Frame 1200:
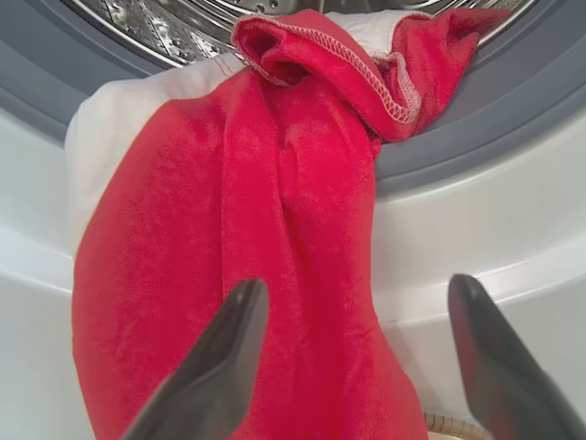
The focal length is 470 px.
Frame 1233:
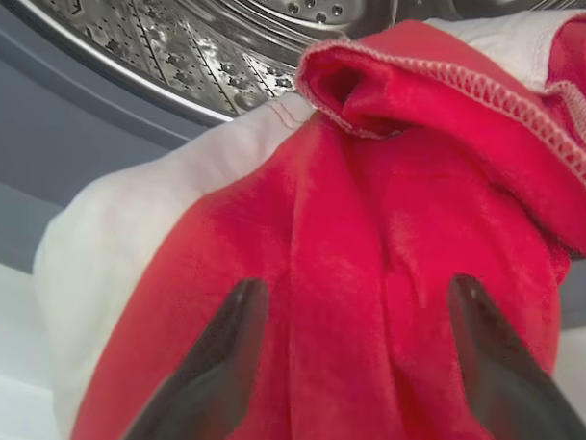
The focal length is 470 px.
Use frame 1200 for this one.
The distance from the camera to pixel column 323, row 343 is 21.6 centimetres.
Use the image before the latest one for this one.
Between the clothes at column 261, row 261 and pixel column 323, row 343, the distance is 5.3 centimetres.
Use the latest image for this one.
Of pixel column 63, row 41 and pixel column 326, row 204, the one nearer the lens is pixel column 326, row 204.
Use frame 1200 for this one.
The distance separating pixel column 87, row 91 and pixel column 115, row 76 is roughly 2.1 centimetres.
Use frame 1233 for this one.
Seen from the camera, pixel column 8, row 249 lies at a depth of 13.7 centimetres.
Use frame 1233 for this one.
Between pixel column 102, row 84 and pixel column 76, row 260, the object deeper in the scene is pixel column 102, row 84.
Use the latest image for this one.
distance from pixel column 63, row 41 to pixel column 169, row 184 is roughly 8.5 centimetres
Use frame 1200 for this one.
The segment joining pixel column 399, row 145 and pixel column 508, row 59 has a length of 6.0 centimetres.
